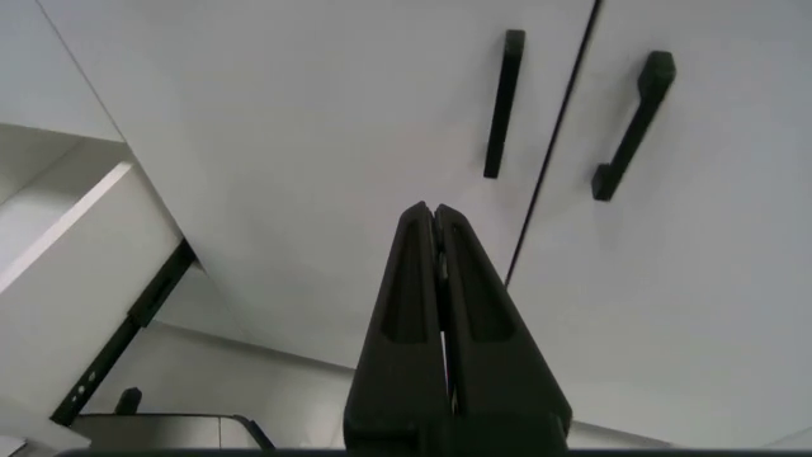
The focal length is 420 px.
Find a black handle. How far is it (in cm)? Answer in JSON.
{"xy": [657, 74], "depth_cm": 20.3}
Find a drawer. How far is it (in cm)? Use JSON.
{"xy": [89, 232], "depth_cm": 40.7}
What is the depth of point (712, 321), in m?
0.37
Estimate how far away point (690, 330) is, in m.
0.39
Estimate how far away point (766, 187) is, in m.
0.26
